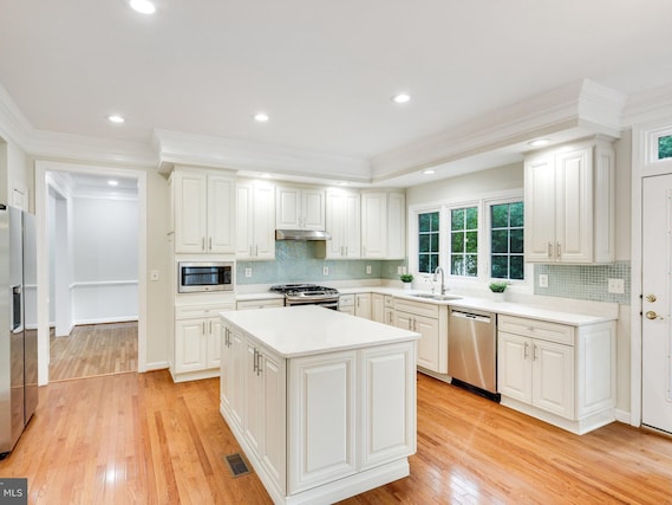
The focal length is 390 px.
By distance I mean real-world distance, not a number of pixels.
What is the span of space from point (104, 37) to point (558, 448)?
12.9 ft

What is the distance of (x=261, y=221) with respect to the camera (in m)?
4.87

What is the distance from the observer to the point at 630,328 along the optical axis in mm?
3210

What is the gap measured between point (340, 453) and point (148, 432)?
1.70m

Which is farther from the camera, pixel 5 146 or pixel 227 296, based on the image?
pixel 227 296

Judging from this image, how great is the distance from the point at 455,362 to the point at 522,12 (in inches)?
124

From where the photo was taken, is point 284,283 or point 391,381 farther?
point 284,283

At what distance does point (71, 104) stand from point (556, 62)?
3645 millimetres

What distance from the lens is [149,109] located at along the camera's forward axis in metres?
3.25

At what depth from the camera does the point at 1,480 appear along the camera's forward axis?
7.57 feet

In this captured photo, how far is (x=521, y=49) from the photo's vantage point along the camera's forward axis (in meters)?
2.36

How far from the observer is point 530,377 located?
133 inches

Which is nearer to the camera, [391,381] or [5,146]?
[391,381]

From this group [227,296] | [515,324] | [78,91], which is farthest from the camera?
[227,296]

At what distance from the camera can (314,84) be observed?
2.83 metres

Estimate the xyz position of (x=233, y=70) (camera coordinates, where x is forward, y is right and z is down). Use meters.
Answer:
(2.58, -0.69, -1.22)

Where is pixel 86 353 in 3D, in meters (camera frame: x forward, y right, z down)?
(5.23, -3.42, 1.38)

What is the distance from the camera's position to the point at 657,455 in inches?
107

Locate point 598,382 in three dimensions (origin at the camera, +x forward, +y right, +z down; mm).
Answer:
(3191, 2099, 1041)

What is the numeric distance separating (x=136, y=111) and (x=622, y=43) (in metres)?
3.53

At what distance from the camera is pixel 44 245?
405 cm

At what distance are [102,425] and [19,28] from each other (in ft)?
9.20

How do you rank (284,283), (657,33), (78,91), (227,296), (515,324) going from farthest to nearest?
1. (284,283)
2. (227,296)
3. (515,324)
4. (78,91)
5. (657,33)
